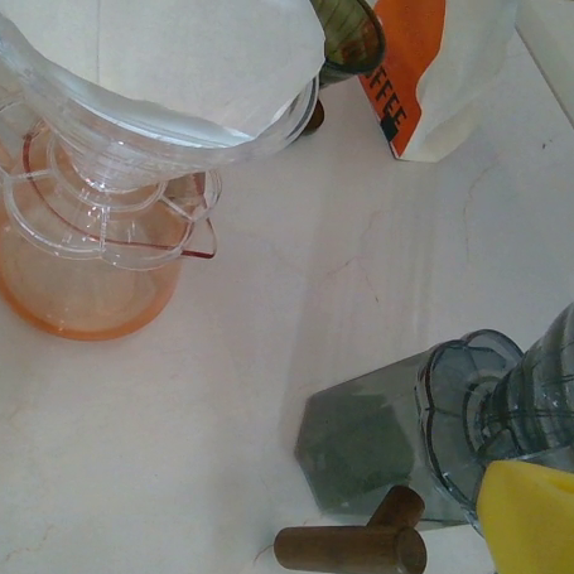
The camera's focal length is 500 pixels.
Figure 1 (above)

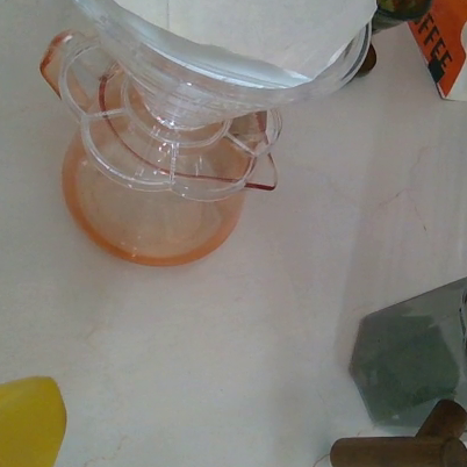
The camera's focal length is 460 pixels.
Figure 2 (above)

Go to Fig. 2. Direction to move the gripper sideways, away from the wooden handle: left.
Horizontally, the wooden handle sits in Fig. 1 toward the right.
